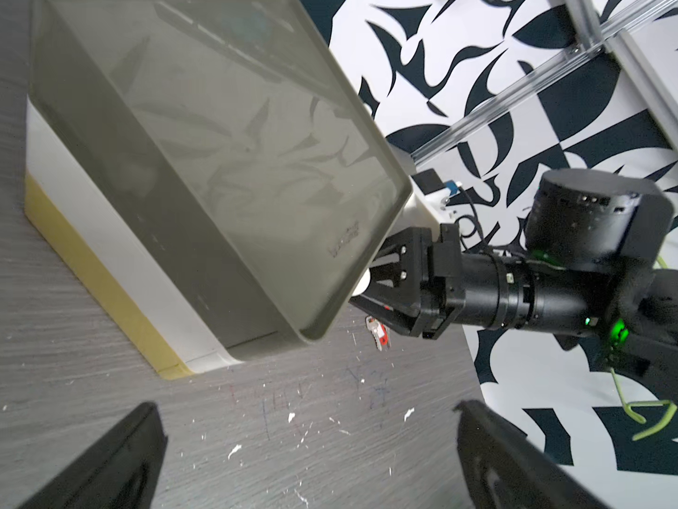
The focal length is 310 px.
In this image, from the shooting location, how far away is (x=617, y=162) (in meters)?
0.675

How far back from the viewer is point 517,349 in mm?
772

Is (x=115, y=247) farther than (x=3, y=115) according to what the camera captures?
No

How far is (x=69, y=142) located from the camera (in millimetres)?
153

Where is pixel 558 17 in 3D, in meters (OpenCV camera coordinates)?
(0.422, -0.433, 0.644)

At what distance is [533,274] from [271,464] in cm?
30.4

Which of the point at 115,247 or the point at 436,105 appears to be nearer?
the point at 115,247

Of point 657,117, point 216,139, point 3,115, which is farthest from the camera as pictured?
point 657,117

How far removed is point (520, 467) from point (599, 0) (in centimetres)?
85.7

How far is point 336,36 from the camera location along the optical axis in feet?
1.823

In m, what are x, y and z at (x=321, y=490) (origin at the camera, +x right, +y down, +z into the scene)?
(-0.023, 0.255, 0.370)

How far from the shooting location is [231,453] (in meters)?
0.308

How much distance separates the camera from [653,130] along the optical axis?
2.108ft

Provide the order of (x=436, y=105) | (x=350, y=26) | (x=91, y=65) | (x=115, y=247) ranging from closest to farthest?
(x=91, y=65), (x=115, y=247), (x=350, y=26), (x=436, y=105)

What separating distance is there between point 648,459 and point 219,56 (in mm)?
875

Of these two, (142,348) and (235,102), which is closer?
(235,102)

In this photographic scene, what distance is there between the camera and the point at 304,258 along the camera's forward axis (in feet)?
0.582

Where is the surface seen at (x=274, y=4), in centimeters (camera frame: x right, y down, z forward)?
(-5.1, -18.5, 23.7)

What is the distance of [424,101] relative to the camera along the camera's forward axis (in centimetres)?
77.4

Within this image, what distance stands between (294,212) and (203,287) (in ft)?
0.211

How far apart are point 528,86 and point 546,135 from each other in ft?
0.396

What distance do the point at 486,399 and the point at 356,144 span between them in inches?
29.99

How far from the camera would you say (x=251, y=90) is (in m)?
0.188
